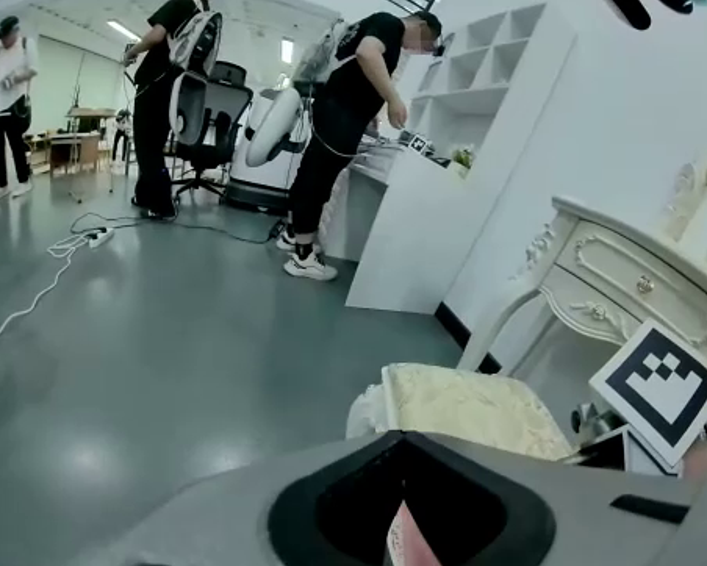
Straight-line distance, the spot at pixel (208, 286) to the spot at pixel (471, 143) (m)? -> ~1.67 m
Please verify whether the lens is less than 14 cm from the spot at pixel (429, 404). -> no
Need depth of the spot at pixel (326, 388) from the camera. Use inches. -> ~28 in
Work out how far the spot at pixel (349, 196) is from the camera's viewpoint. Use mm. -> ~1483 mm
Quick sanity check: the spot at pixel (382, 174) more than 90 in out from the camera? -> no
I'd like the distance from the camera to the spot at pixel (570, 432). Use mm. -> ~550 mm
